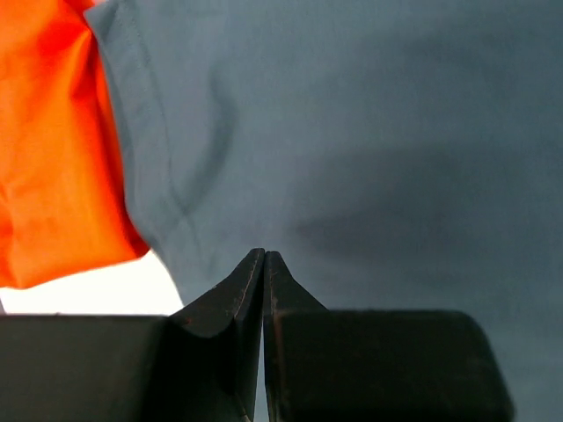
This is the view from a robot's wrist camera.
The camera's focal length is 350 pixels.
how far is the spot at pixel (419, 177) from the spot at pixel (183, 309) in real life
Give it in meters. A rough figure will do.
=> around 0.10 m
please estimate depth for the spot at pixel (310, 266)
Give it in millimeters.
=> around 168 mm
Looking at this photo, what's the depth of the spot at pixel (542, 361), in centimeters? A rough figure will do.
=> around 14 cm
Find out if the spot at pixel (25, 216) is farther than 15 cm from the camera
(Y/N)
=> Y
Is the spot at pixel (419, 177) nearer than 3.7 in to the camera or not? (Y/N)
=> N
